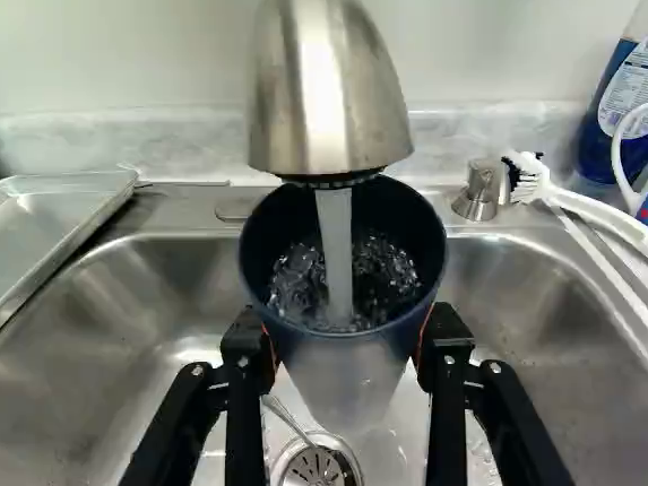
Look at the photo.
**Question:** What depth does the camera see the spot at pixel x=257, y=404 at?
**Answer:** 107 millimeters.

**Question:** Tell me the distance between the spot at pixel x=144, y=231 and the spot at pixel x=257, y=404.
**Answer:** 304 millimeters.

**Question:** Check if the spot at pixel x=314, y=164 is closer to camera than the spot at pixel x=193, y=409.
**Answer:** Yes.

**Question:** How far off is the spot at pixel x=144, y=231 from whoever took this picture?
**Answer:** 335 millimeters.

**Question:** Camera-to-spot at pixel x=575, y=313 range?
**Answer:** 242 millimeters.

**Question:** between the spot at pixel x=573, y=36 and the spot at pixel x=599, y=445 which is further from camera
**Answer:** The spot at pixel x=573, y=36.

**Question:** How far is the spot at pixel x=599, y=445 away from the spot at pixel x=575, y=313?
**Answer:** 110 millimeters.

